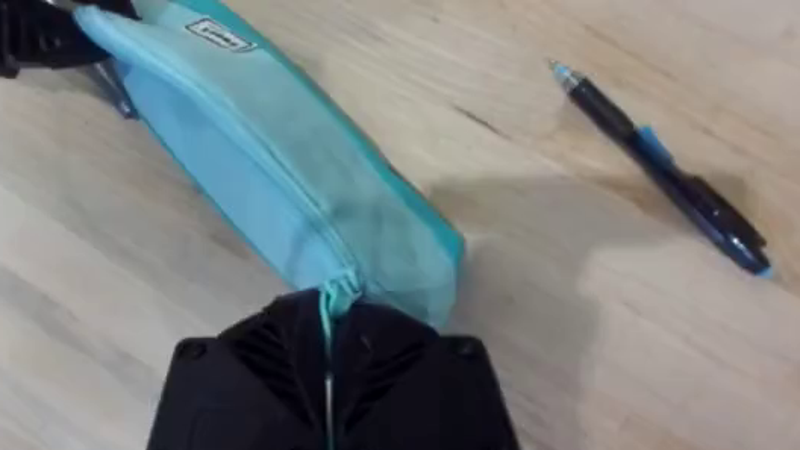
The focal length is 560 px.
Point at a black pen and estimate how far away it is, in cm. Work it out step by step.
Pixel: (714, 214)
Edges: (563, 65), (770, 272)
Size in pixels = √((770 - 563)² + (272 - 65)²) = 293 px
True size ≈ 14.1 cm
Distance = focal length · true size / size in pixels = 560 · 14.1 / 293 = 26.9 cm
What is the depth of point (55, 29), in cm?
25.9
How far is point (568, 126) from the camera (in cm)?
28.9
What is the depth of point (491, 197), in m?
0.300
